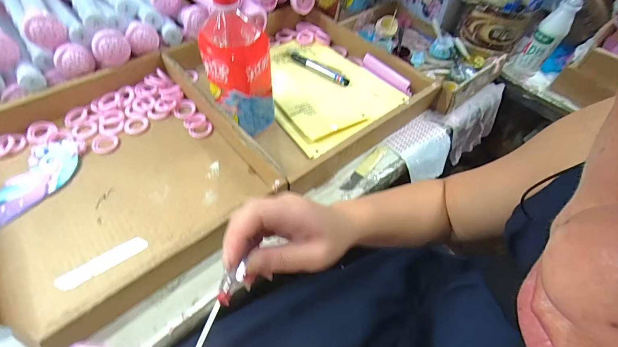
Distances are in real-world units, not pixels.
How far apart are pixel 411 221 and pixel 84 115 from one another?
1.744 ft

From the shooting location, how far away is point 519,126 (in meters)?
0.865

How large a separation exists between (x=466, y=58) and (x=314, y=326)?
0.624 m

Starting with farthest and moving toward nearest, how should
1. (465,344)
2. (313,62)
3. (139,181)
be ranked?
1. (313,62)
2. (139,181)
3. (465,344)

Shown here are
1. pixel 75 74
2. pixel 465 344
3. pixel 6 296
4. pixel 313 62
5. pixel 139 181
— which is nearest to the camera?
pixel 465 344

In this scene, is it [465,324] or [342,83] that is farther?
[342,83]

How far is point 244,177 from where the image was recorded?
0.472m

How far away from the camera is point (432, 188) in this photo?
0.385 m

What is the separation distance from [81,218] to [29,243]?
0.202 feet

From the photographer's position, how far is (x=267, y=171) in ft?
1.526

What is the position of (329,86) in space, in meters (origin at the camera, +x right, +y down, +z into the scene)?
(0.039, -0.168, 0.607)

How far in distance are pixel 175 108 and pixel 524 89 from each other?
27.57 inches

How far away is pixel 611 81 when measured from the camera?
574 mm

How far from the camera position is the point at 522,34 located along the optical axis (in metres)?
0.654

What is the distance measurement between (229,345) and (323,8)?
0.688m

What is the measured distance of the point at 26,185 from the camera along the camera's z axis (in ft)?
1.419

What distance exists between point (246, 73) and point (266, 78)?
4.2 centimetres

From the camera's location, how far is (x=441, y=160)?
553mm

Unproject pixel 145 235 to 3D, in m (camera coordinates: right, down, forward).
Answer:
(-0.213, 0.080, 0.407)

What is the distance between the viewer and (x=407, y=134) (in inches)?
21.92

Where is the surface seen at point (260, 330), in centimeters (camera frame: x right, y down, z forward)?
(-5.5, 18.0, 36.1)

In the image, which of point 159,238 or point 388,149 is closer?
point 159,238

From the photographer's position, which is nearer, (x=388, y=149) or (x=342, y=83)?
(x=388, y=149)
